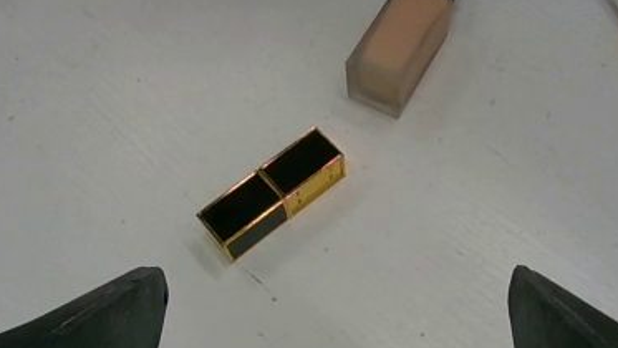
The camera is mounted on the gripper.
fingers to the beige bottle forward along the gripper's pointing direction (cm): 18.6
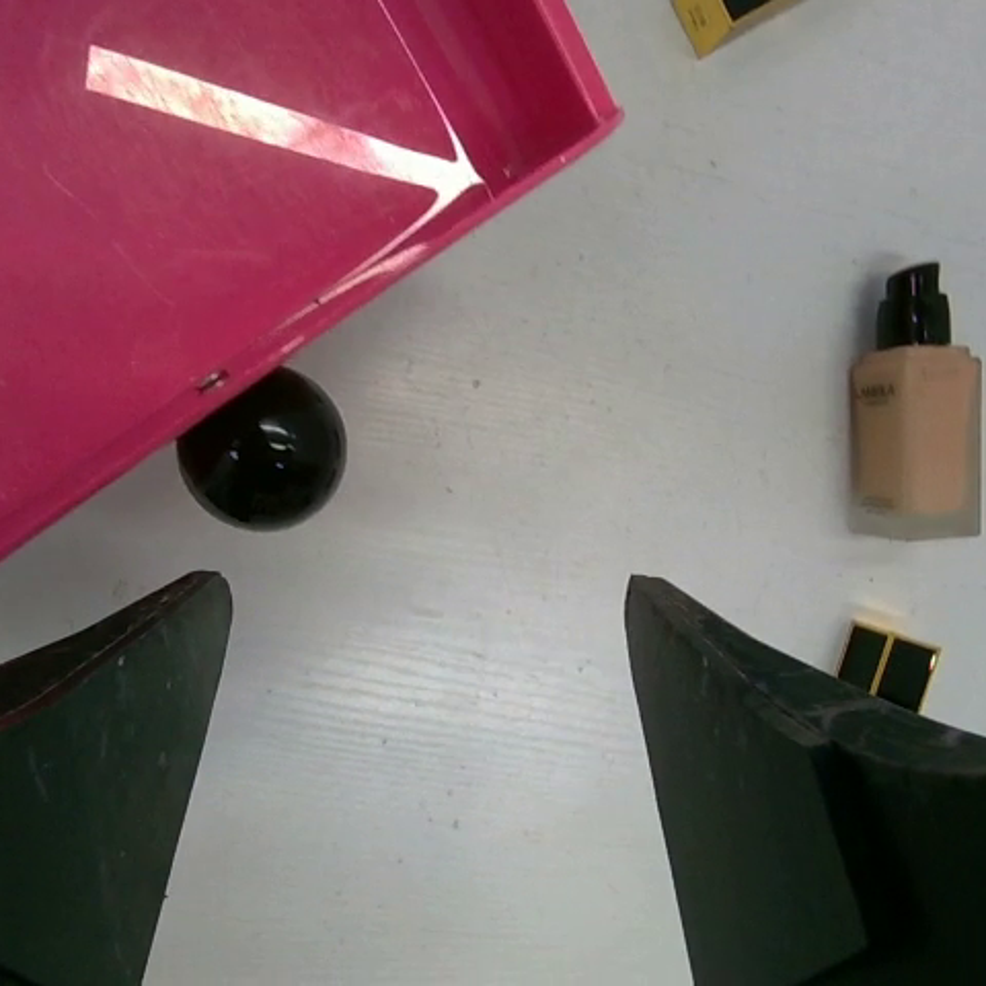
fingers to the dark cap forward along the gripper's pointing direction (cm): 15.3
